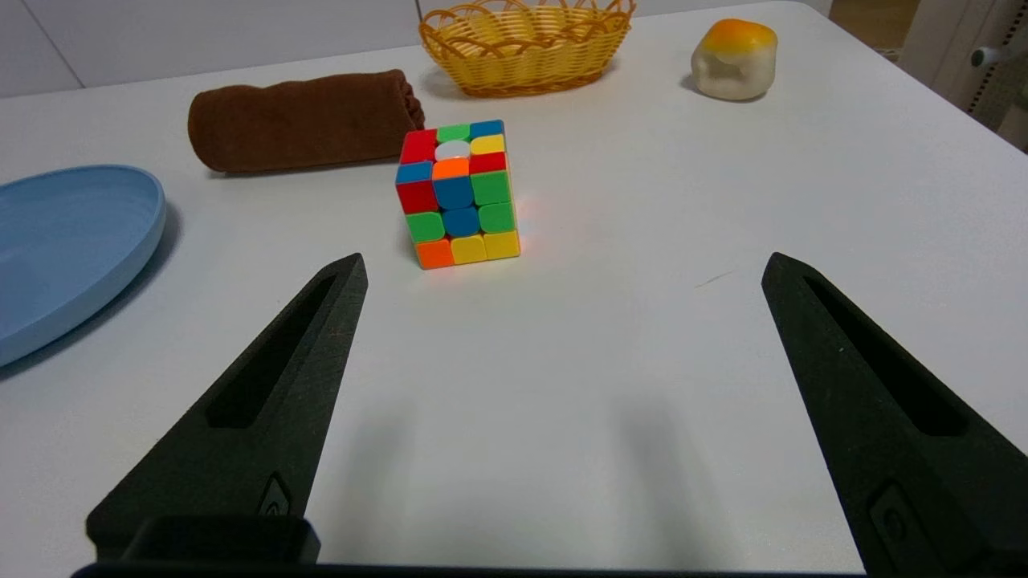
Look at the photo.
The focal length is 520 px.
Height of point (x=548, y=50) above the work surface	4.0 centimetres.
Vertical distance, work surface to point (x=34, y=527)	0.0 centimetres.
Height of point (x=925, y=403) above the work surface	11.5 centimetres.
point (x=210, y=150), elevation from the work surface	2.8 centimetres.
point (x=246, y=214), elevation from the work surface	0.0 centimetres.
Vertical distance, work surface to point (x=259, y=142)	3.0 centimetres.
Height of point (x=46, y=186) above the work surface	2.2 centimetres.
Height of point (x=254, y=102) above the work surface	5.3 centimetres.
